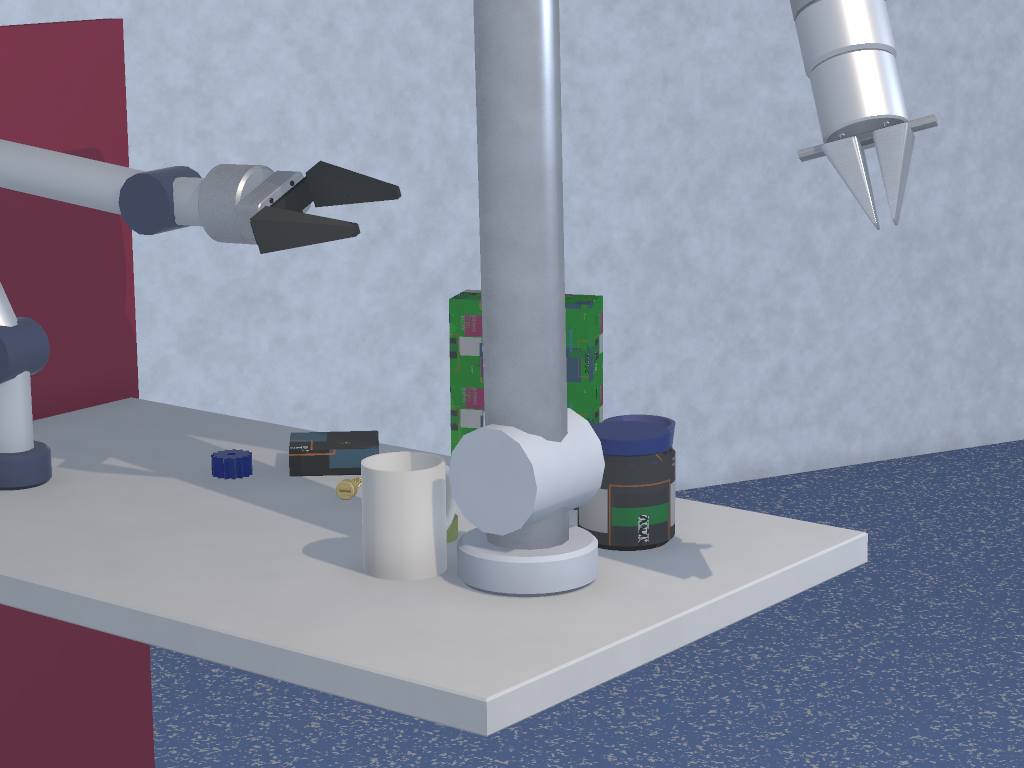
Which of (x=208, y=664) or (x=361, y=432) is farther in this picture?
(x=208, y=664)

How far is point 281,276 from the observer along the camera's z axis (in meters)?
5.141

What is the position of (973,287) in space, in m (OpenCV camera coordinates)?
(1.185, -0.248, 6.048)

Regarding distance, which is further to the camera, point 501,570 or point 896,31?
point 896,31

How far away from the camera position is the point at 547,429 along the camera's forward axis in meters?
1.966

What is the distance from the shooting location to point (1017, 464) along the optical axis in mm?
5960

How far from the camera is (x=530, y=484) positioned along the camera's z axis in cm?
194.1

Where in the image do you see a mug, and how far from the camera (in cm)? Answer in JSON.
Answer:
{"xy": [405, 515], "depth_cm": 200.6}

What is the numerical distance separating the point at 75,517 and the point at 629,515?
536mm

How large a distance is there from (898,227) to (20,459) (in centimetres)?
389.1

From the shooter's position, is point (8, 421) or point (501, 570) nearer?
point (501, 570)

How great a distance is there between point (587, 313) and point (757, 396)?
3.640 meters

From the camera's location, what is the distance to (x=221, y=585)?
2.009 m

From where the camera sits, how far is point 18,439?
7.655 ft

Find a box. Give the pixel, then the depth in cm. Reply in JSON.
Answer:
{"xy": [330, 452], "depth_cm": 236.9}

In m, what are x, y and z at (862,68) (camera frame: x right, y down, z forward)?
(0.262, -0.236, 1.761)

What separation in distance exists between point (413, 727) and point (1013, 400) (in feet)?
8.455

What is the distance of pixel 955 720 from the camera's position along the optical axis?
416.5cm

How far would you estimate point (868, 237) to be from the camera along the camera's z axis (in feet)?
19.235
